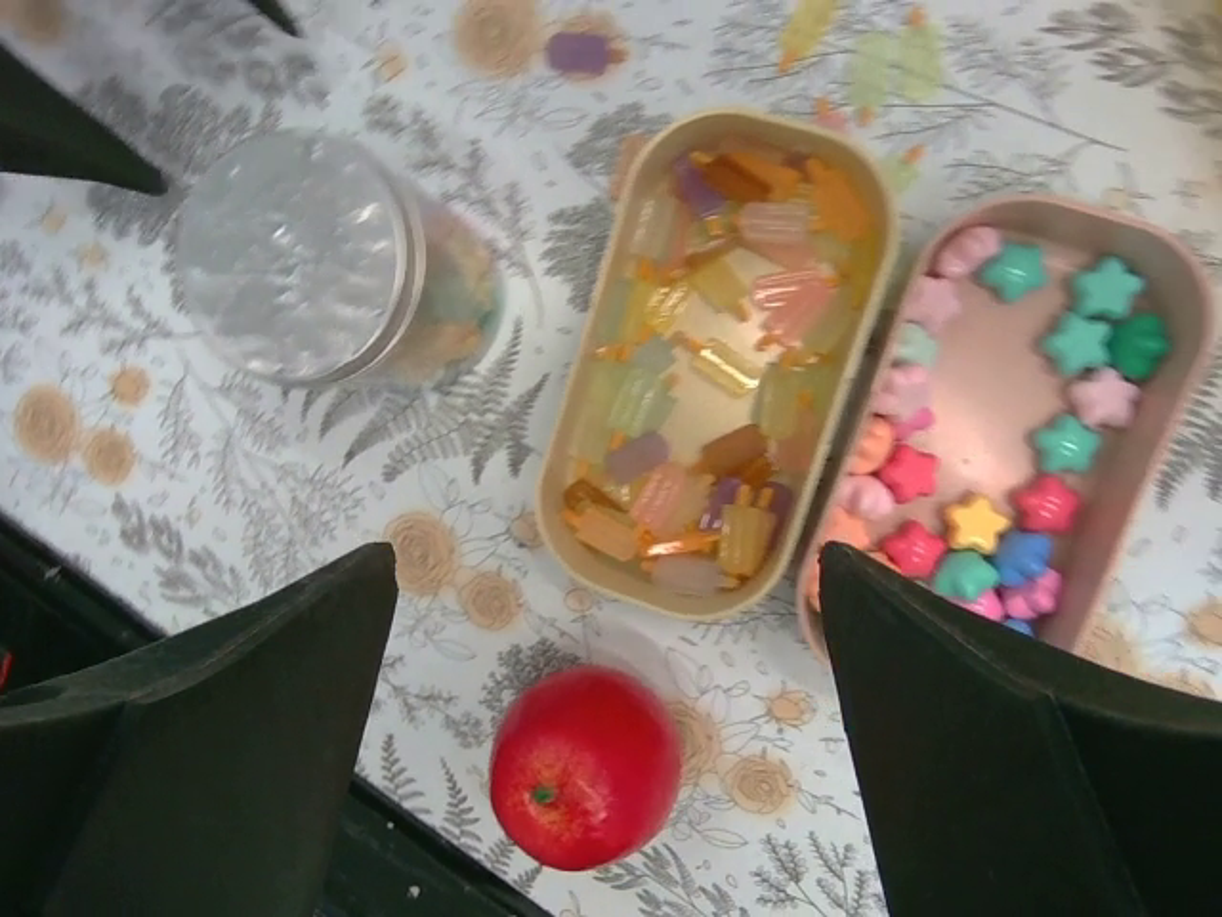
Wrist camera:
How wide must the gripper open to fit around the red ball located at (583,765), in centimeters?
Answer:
About 7.6 centimeters.
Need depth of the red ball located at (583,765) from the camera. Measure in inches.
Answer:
About 10.9 inches.
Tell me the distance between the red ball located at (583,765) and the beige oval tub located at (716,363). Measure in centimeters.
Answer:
About 16.7 centimeters.
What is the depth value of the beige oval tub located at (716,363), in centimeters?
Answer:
About 31.5 centimeters.
